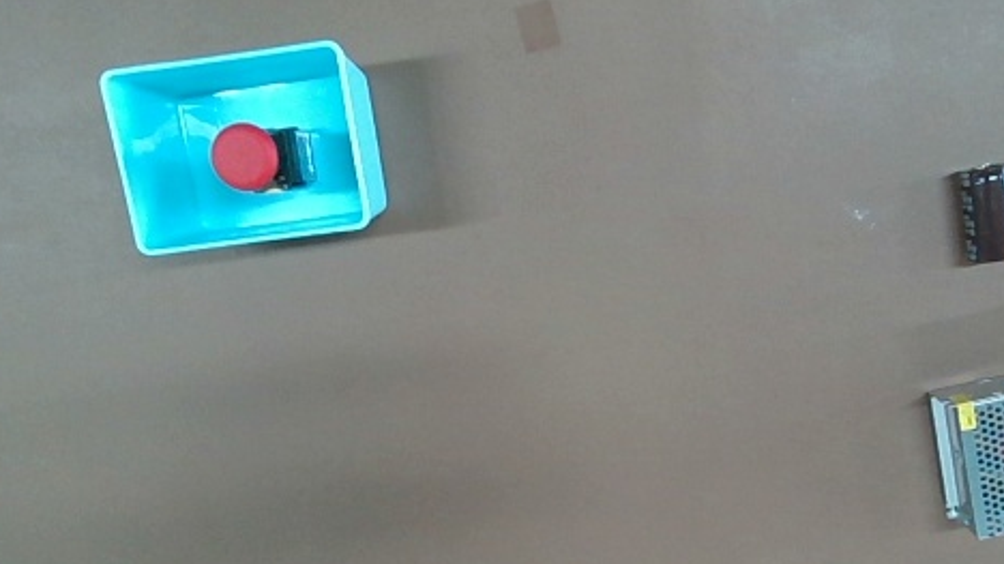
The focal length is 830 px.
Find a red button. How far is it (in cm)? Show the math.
Location: (245, 153)
Edge pixels: (211, 156), (277, 156)
Size in the image = 277 - 211 = 66 px
Real size: about 3.8 cm
Depth = focal length * real size / size in the image = 830 * 3.8 / 66 = 47.8 cm
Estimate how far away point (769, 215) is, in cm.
55.9
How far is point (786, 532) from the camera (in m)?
0.599
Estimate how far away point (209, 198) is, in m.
0.562
